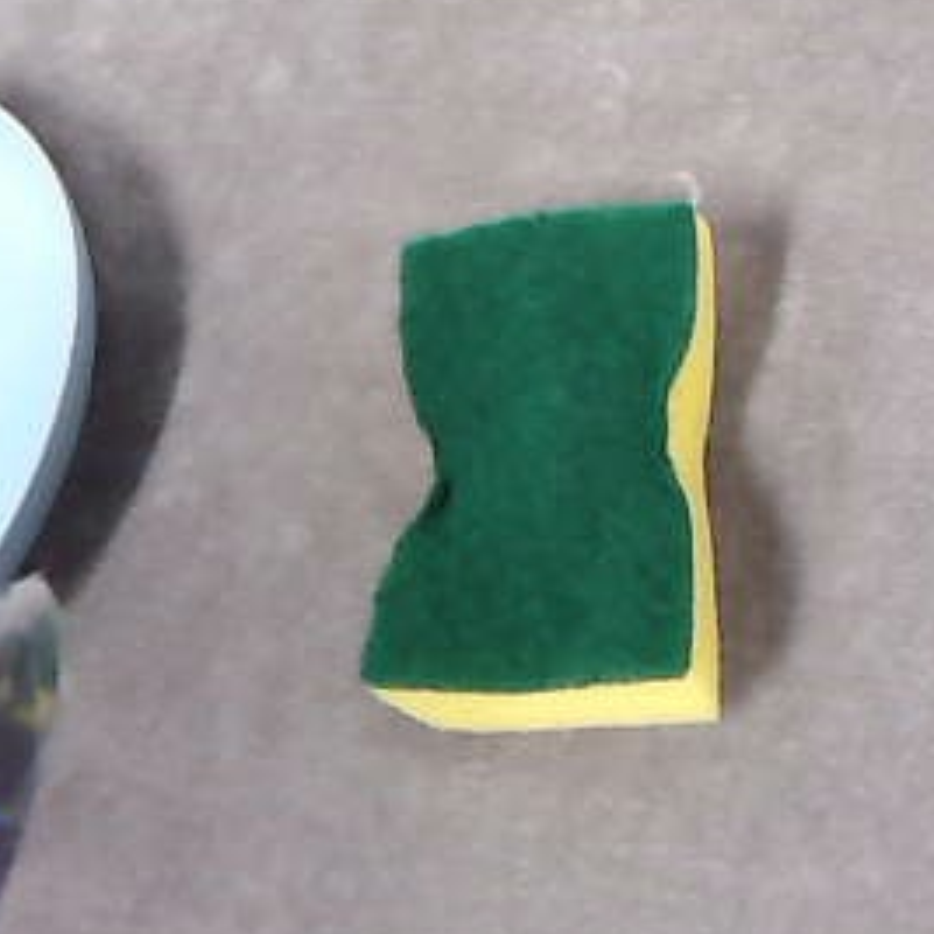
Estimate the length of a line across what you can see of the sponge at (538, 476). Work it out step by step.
Actual size ≈ 10.4 cm
Edges: (536, 212), (541, 730)
Apparent size = √((541 - 536)² + (730 - 212)²) = 518 px
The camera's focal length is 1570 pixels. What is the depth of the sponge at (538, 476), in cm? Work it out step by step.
Depth = focal length · actual size / apparent size = 1570 · 10.4 / 518 = 31.5 cm
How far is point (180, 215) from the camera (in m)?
0.413
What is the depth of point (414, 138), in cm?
39.6
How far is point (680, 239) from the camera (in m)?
0.316
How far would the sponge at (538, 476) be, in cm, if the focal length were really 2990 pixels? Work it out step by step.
Depth = focal length · actual size / apparent size = 2990 · 10.4 / 518 = 60.0 cm
